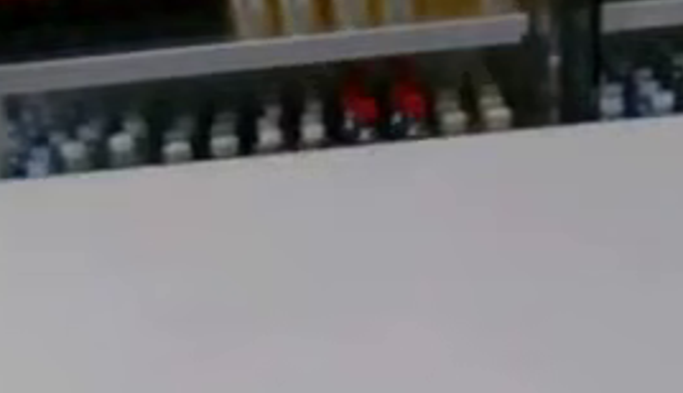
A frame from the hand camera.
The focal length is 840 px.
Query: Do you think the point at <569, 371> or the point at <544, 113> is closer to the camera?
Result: The point at <569, 371>
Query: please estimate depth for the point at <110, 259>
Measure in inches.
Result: 18.8 in
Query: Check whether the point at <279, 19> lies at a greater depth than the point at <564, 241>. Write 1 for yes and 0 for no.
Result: 1
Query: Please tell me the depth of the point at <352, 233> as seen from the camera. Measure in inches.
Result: 18.6 in
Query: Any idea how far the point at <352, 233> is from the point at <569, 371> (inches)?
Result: 6.5 in
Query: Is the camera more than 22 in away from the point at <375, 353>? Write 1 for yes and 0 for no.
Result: 0
